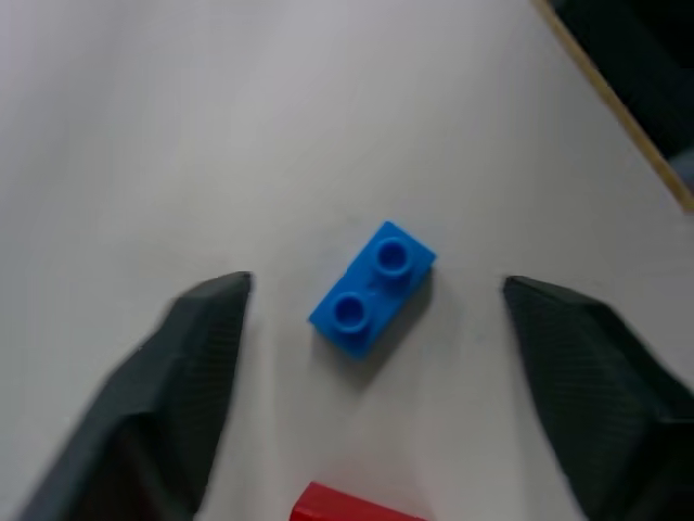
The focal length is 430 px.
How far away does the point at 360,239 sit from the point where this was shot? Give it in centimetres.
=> ~11.5 centimetres
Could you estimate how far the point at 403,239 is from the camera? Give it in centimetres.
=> ~10.5 centimetres
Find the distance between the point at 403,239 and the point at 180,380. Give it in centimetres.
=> ~6.1 centimetres
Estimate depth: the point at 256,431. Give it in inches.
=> ~4.2 inches
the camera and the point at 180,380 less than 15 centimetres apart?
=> yep
